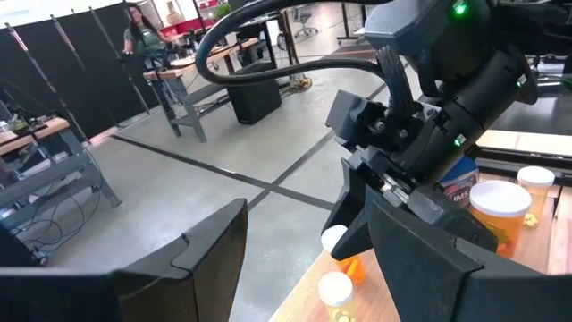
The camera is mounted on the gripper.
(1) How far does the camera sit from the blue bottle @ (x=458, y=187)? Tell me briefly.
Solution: The blue bottle @ (x=458, y=187) has a depth from the camera of 28.8 centimeters.
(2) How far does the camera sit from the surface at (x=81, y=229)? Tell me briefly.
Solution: The surface at (x=81, y=229) has a depth from the camera of 236.7 centimeters.
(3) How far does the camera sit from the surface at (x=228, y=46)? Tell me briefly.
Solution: The surface at (x=228, y=46) has a depth from the camera of 341.7 centimeters.
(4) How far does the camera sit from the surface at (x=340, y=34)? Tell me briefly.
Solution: The surface at (x=340, y=34) has a depth from the camera of 561.6 centimeters.
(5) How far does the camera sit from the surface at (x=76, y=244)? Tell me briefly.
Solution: The surface at (x=76, y=244) has a depth from the camera of 221.5 centimeters.
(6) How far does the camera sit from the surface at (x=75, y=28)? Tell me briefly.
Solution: The surface at (x=75, y=28) has a depth from the camera of 367.4 centimeters.
